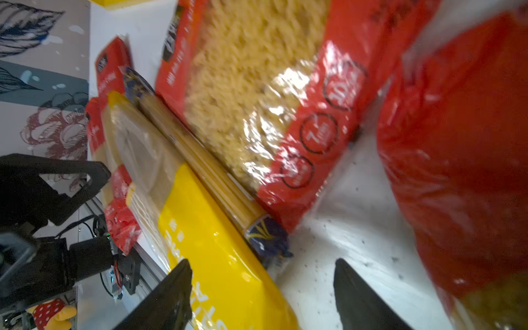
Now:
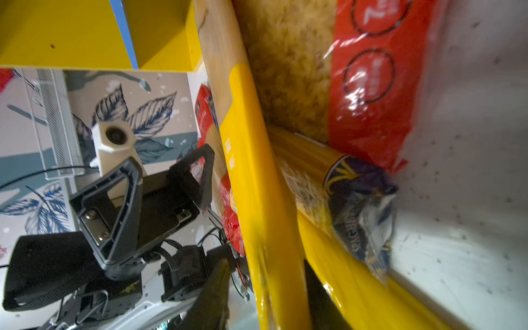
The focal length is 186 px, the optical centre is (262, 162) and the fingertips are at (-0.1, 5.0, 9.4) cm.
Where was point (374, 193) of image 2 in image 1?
[278, 254]
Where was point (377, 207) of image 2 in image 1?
[279, 268]
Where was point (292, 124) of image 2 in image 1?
[226, 163]
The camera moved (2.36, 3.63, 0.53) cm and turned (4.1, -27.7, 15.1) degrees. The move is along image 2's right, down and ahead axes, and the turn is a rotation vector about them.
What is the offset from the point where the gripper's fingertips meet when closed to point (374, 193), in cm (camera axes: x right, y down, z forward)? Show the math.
Match in image 1: (278, 254)
Lens distortion: small, but non-square pixels can throw off triangulation
Depth: about 8.4 cm
Right of the camera = (x - centre x) * depth / focal length = (374 - 262) * 8.4 / 186 = 5.1 cm
Down from the camera = (y - centre y) * depth / focal length = (193 - 162) * 8.4 / 186 = 1.4 cm
From the fingertips = (right, down, depth) - fingertips = (5.1, 1.4, 8.4) - (-0.1, 5.0, 9.4) = (5.2, -3.6, -1.0) cm
Is that point where the fingertips would close? no
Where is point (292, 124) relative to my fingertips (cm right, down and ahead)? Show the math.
Match in image 1: (226, 163)
Lens distortion: small
Without the rotation = (226, 163) rotated by (-4.1, 27.7, -15.1) degrees = (320, 174)
Shift in y = 174 - 124 = 50 px
Pixels from centre = 174 - 162 = 12 px
Depth = (focal length * move down - pixels from centre * move ahead) / shift = (186 * 3.63 - 12 * 0.53) / 50 = (675.18 - 6.36) / 50 = 668.82 / 50 = 13.4 cm
Right of the camera: about 2.1 cm
Down from the camera: about -2.5 cm
From the fingertips = (right, down, depth) - fingertips = (2.1, -2.5, 13.4) - (-0.1, 5.0, 9.4) = (2.2, -7.5, 4.0) cm
Is that point where the fingertips would close? no
